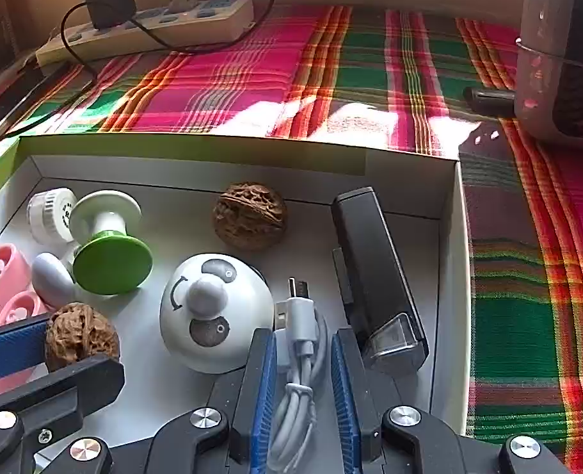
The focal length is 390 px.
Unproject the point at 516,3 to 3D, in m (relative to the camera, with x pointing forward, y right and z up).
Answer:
(0.331, 0.249, 0.263)

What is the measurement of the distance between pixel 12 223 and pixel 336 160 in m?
0.19

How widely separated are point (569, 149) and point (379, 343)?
198 millimetres

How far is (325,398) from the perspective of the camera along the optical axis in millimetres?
125

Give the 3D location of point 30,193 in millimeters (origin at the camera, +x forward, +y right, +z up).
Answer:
(209, -165, 28)

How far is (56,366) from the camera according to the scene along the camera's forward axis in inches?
4.41

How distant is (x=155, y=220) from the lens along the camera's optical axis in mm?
183

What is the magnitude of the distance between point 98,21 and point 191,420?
1.403 ft

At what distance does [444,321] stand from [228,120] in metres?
0.17

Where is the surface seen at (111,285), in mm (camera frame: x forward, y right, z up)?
(149, -74, -20)

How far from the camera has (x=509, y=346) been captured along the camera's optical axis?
129 mm

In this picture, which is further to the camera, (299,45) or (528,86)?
(299,45)

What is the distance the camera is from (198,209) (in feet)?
0.60

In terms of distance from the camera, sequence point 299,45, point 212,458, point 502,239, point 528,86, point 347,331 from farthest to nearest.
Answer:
1. point 299,45
2. point 528,86
3. point 502,239
4. point 347,331
5. point 212,458

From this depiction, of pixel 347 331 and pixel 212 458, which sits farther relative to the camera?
pixel 347 331

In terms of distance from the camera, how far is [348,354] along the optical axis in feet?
0.34

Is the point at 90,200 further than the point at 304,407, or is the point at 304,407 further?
the point at 90,200

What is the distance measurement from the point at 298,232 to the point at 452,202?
0.07 m

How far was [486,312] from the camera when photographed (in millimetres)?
140

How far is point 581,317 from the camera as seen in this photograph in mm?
131

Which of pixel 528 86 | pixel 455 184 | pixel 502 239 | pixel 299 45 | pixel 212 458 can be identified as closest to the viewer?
pixel 212 458

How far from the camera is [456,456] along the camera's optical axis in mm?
63

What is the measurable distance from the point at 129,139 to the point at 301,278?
107 mm
